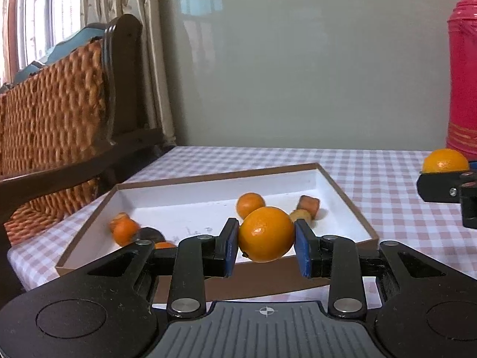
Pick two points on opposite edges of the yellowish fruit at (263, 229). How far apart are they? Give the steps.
True span: about 2.8 cm
Edge pixels: (254, 210), (277, 258)
Span in pixels = sqrt((277 - 254)^2 + (258 - 210)^2) = 53 px
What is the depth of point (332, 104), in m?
0.632
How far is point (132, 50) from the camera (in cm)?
65.4
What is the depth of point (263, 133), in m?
0.714
